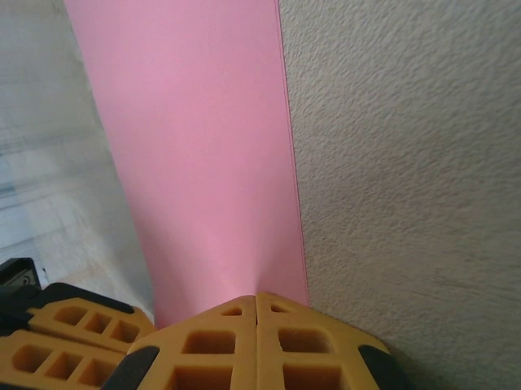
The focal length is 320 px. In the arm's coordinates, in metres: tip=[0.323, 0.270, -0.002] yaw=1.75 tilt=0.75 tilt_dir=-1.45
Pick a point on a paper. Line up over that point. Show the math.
Paper: at (203, 146)
Where the gripper would land: (261, 308)
Error right in the image: about -0.019 m
Error up in the image: about 0.046 m
Image right, in the arm's axes = (cos(yaw), sin(yaw)) = (cos(1.75), sin(1.75)) = (-0.178, 0.984)
Image up, in the arm's axes = (-sin(yaw), cos(yaw)) = (-0.984, -0.178)
Move = error right * image right + error up * image up = -0.019 * (-0.178, 0.984) + 0.046 * (-0.984, -0.178) = (-0.042, -0.027) m
Target = tip + move = (0.323, 0.270) + (-0.042, -0.027) = (0.281, 0.243) m
Length of the move = sqrt((-0.042)^2 + (-0.027)^2) = 0.050 m
Lined up already (within 0.02 m)? 0.050 >= 0.02, so no
